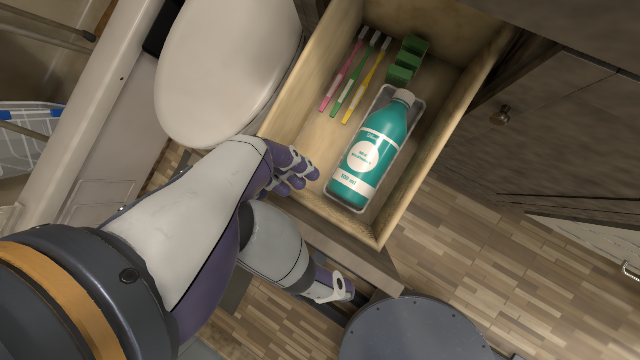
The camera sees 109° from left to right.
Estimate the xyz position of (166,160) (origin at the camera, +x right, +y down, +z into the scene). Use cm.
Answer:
(-75.1, -9.5, 112.4)

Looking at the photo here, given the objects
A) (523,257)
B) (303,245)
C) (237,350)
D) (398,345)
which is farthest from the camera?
(237,350)

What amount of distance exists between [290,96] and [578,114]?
373mm

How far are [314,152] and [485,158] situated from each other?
0.415 metres

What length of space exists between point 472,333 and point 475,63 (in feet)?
2.328

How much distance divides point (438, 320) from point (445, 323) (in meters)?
0.020

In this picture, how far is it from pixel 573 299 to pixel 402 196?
3.425ft

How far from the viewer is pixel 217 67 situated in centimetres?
61.5

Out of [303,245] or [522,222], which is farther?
[522,222]

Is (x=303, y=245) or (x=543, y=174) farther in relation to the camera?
(x=543, y=174)

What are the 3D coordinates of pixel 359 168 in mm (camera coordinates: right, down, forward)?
(64, -19, 373)

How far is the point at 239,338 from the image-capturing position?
40.71 inches

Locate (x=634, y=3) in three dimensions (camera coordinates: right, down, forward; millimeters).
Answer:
(221, -124, 161)

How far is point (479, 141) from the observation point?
486 millimetres

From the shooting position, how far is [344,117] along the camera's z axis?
45.2cm

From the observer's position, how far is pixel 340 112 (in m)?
0.462

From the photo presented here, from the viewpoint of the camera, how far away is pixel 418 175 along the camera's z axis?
0.302 meters

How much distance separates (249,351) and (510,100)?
126.4 cm

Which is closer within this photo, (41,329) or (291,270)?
(41,329)

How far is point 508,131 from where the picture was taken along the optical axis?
0.395m

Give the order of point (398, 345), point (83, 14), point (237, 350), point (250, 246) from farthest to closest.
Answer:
point (83, 14)
point (237, 350)
point (398, 345)
point (250, 246)

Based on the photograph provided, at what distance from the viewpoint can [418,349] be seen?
0.673 meters

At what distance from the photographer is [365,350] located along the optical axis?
0.697 meters
